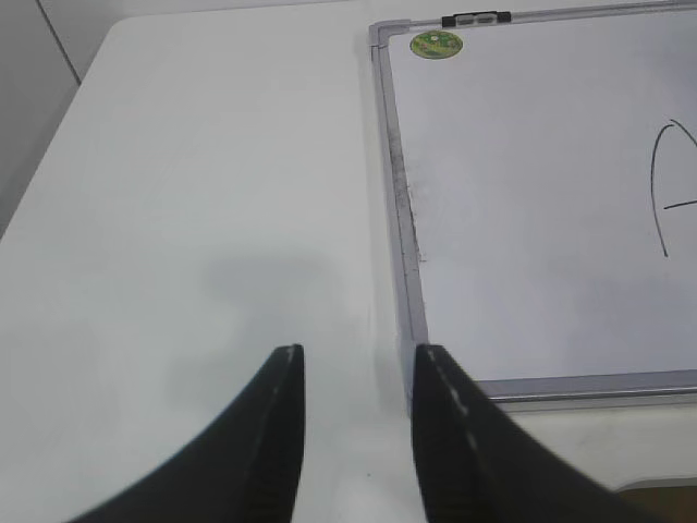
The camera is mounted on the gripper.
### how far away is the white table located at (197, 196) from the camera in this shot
471mm.

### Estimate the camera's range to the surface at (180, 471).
71mm.

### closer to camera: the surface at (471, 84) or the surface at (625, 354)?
The surface at (625, 354).

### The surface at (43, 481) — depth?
323mm.

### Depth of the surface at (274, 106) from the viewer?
547mm.

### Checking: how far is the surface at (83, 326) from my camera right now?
392mm.

